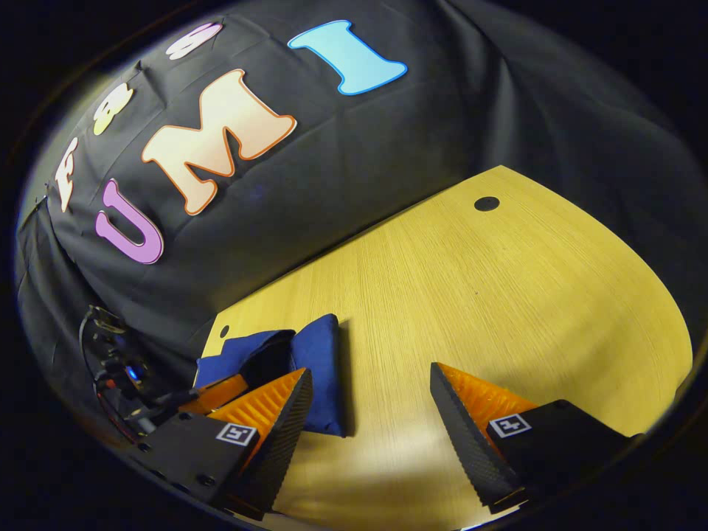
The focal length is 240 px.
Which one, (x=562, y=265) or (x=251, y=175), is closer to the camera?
(x=562, y=265)

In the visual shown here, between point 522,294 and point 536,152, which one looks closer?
point 522,294

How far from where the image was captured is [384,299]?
407 mm

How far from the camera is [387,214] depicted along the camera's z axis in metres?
0.57

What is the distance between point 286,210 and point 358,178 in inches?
7.51

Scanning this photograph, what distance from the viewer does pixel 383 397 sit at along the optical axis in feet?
0.91

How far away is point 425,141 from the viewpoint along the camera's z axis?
444 mm

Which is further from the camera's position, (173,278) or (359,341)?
(173,278)

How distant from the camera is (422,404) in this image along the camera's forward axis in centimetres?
23.9

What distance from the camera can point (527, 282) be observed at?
25.9cm

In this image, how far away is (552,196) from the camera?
30.9 centimetres

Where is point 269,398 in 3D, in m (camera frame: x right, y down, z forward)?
(-0.048, 0.082, 0.104)

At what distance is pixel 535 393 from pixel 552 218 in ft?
1.03

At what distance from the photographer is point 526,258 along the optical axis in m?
0.28

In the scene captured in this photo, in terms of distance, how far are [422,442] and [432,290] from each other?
0.26 metres

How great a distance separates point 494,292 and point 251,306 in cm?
68.1

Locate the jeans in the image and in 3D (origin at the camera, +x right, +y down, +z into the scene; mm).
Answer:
(317,369), at (-60, 185, 333)

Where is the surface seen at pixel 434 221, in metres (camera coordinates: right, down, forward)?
(0.170, -0.107, 0.471)
